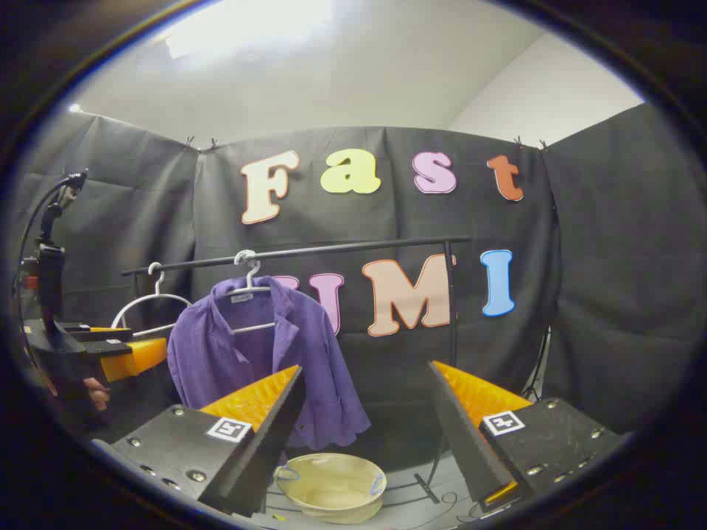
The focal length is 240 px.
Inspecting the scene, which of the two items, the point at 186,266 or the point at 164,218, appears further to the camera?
the point at 164,218

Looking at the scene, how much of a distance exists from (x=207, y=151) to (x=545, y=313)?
189.7cm

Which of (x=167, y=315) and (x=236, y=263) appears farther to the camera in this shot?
(x=167, y=315)

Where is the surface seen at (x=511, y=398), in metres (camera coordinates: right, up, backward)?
(0.076, -0.073, -0.077)

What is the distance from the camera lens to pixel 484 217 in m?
0.847

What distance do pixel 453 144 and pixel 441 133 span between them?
0.091 m

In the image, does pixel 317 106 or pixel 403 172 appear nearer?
pixel 403 172

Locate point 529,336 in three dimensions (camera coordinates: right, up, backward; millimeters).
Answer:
(800, -363, -811)

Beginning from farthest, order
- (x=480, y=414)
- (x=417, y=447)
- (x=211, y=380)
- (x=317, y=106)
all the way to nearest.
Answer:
(x=317, y=106)
(x=417, y=447)
(x=211, y=380)
(x=480, y=414)

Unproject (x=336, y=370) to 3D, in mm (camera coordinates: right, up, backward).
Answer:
(-45, -313, -564)

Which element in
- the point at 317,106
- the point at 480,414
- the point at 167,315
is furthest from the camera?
the point at 317,106

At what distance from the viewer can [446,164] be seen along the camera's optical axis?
891 millimetres

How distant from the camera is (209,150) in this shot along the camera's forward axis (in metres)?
0.934

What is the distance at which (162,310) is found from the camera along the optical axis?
2.077ft

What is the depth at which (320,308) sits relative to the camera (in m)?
0.591

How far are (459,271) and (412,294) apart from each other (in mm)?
210

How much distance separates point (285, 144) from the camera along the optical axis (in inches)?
36.75

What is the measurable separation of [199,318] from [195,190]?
0.834 m

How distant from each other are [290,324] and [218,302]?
166 millimetres

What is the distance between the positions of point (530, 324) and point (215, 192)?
1.557 meters

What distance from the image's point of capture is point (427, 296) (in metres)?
0.811

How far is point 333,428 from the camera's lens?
49.5 cm

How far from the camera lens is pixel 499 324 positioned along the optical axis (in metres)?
0.805
